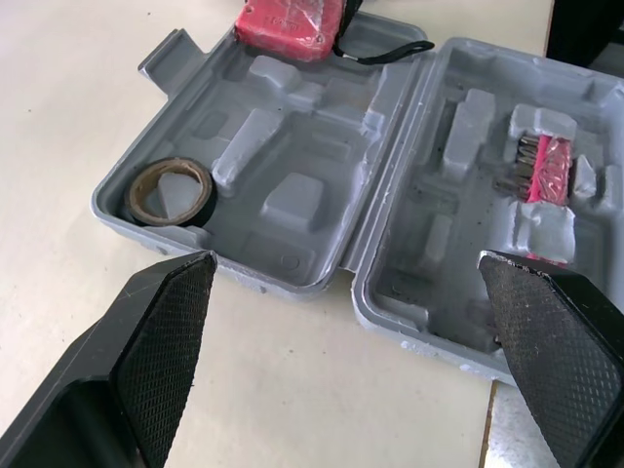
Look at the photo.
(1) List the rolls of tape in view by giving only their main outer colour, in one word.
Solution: Black
(2) Need the farther of the spot at x=303, y=48 and the spot at x=167, y=204 from the camera. Format: JSON
Solution: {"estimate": "spot at x=303, y=48"}
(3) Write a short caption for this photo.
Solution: Open grey case between gripper fingers
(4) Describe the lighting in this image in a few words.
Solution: Bright, with glare at upper left
(5) Please tell me the depth of the dark tape roll at x=170, y=191 as seen from the camera. Use cm. Format: JSON
Solution: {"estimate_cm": 19.1}
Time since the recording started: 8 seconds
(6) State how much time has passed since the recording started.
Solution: 8 seconds
(7) What's the camera depth reading for the spot at x=382, y=179 (cm)? Format: JSON
Solution: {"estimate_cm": 18.7}
